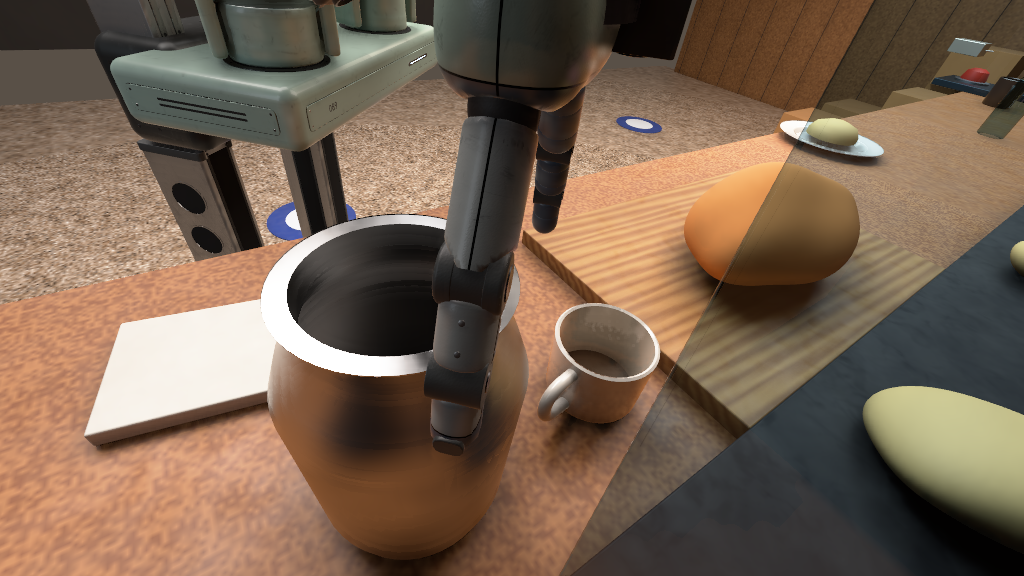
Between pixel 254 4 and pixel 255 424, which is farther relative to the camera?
pixel 254 4

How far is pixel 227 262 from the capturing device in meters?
0.480

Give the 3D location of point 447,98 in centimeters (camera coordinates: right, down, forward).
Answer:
(-62.4, -183.2, 405.6)

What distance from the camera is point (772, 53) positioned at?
4973 mm

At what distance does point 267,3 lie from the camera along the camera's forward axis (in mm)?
586

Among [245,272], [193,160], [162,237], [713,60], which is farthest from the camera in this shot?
[713,60]

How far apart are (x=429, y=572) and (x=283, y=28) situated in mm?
679

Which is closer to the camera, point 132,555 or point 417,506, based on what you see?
point 417,506

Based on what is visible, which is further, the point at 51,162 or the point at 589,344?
the point at 51,162

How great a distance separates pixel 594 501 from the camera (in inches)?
12.49

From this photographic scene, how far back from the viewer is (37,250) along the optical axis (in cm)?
185.2

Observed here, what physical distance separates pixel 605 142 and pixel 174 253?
3.079 metres

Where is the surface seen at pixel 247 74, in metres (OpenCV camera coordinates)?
(-0.365, -0.294, 0.579)

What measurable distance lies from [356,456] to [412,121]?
3707 millimetres

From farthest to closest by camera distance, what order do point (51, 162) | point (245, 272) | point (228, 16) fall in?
point (51, 162) → point (228, 16) → point (245, 272)

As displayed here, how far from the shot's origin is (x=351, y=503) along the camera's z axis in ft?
0.669

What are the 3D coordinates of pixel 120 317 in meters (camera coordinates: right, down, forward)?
(-0.377, 0.028, 0.404)

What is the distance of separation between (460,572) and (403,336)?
6.39 inches

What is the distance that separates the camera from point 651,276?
50.7 centimetres

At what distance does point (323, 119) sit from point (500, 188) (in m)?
0.624

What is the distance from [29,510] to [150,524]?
79mm

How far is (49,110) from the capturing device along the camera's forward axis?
2.943 m

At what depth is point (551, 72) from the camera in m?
0.103
